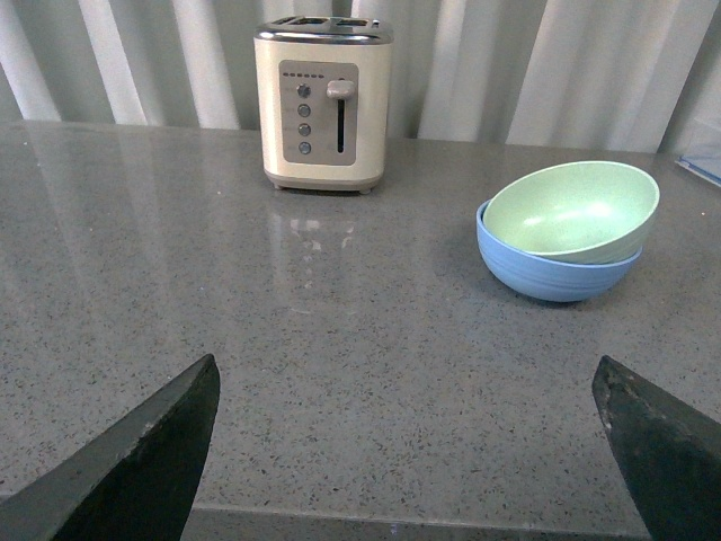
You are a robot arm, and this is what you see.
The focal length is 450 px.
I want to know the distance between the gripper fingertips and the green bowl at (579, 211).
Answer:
Around 38.6 cm
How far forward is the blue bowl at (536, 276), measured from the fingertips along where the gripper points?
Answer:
Around 22.3 cm
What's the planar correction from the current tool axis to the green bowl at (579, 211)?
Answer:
Right by 19.9 cm; down by 8.8 cm
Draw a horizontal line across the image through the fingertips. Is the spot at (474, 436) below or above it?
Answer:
Below
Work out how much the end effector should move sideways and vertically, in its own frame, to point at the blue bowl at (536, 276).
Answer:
Right by 12.8 cm; down by 10.4 cm
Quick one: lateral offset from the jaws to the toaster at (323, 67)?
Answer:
Left by 4.6 cm
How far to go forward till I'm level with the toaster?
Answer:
Around 44.0 cm
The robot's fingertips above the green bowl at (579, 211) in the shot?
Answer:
No
